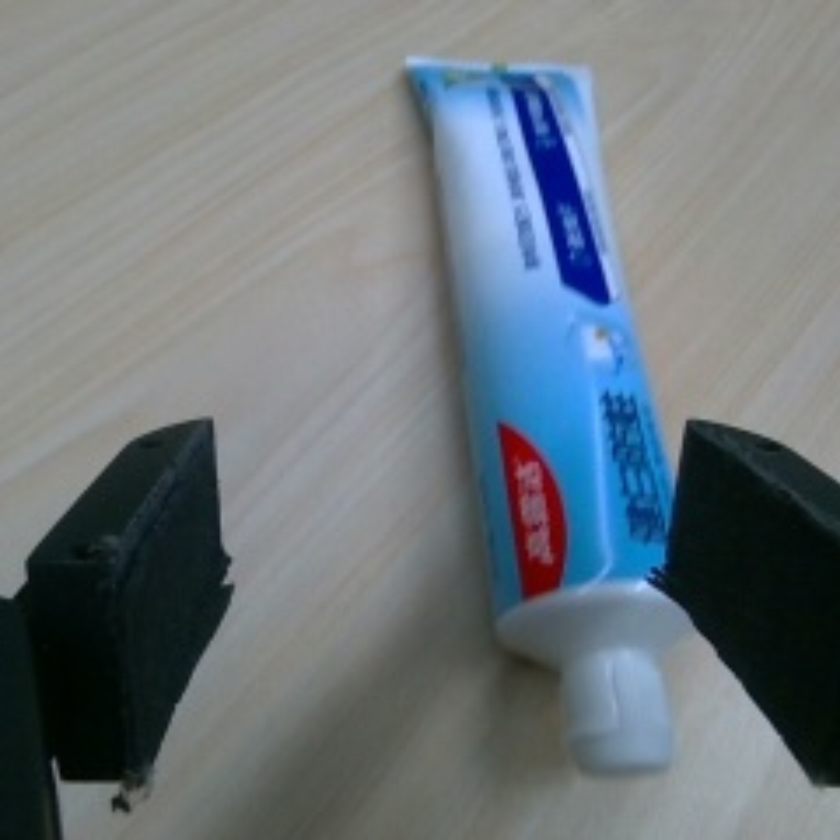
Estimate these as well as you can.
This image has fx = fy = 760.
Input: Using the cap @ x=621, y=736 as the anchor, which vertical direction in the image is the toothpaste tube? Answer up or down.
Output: Up.
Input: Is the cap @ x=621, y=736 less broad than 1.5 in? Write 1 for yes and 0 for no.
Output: 1
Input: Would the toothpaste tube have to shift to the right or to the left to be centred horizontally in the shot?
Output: Left.
